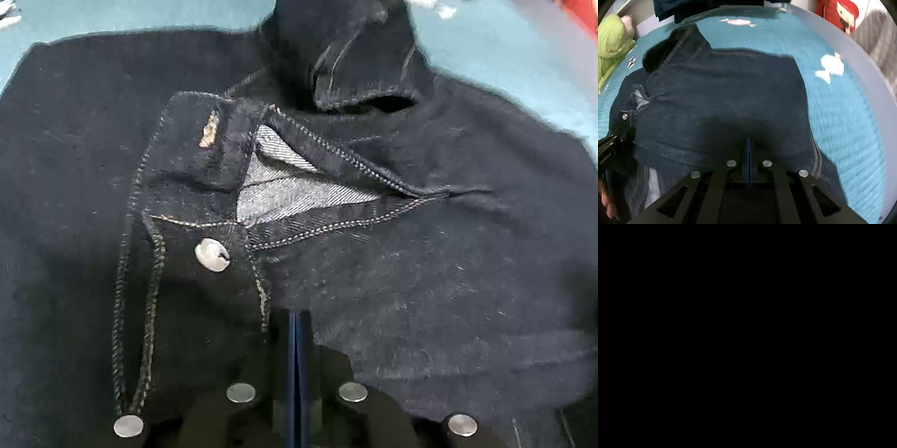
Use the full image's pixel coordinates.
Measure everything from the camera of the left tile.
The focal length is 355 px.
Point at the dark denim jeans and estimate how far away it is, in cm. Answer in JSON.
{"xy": [406, 280], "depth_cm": 15.8}
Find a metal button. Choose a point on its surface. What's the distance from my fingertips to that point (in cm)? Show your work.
Where the fingertips would meet: pixel (291, 333), depth ≈ 13.1 cm
Metal button: pixel (213, 254), depth ≈ 14.1 cm
Forward = object depth - fingertip depth = 14.1 - 13.1 = 1.0 cm
Right of the fingertips ≈ -3.1 cm
Down from the fingertips ≈ -2.9 cm
Total distance = sqrt(forward^2 + right^2 + down^2) = sqrt(1.0^2 + (-3.1)^2 + (-2.9)^2) = 4.4 cm
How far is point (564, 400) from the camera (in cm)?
14.3
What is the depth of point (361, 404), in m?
0.08
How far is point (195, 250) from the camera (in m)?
0.14
